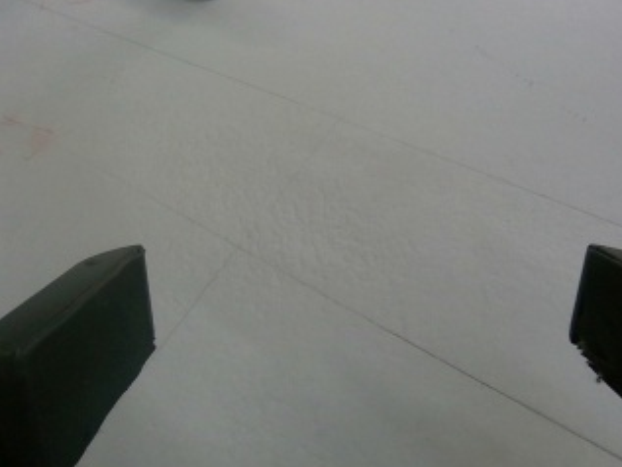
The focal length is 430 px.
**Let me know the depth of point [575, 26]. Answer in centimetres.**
25.3cm.

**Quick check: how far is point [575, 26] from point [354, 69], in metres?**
0.138m.

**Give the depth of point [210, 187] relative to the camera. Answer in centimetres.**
22.5cm.

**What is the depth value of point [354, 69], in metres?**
0.257m.

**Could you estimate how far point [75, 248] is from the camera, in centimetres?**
21.7cm.

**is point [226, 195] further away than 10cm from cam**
Yes.

